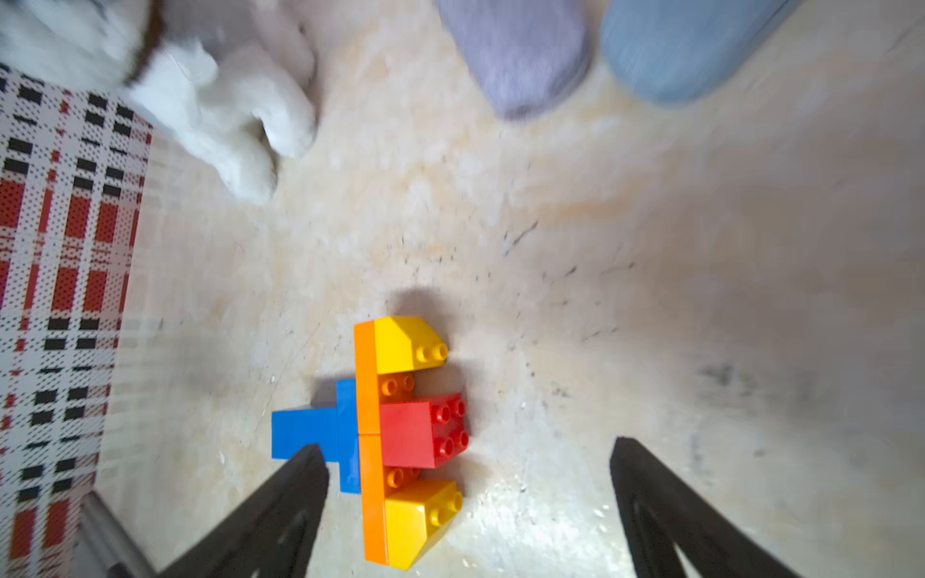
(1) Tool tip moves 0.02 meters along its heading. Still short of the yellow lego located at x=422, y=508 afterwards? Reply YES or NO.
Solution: YES
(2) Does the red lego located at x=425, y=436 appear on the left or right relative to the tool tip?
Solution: Left
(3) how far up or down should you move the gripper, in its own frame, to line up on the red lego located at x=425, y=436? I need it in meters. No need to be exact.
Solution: Down 0.06 meters
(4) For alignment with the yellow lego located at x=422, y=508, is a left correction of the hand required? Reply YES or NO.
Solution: YES
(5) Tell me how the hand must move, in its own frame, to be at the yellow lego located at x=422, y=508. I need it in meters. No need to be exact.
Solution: Left 0.02 meters, then down 0.09 meters, then forward 0.04 meters
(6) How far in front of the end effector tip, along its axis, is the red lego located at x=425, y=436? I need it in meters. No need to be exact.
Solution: Approximately 0.06 meters
